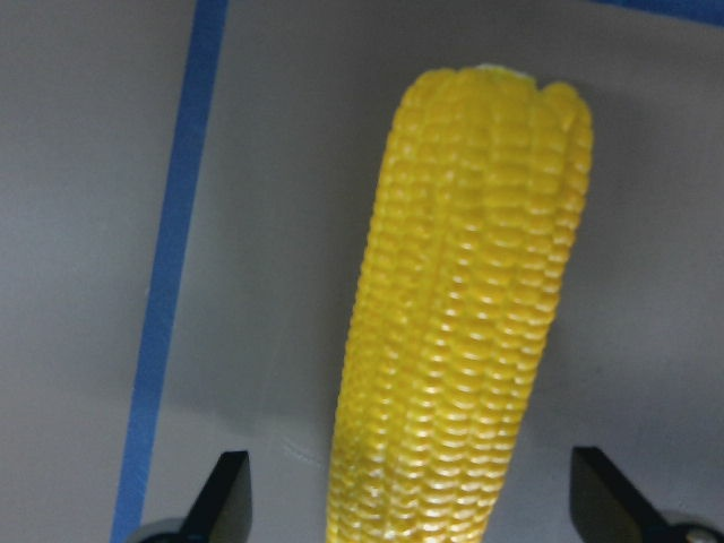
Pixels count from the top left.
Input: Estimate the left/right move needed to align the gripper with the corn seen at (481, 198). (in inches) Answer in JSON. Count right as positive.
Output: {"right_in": 0.5}
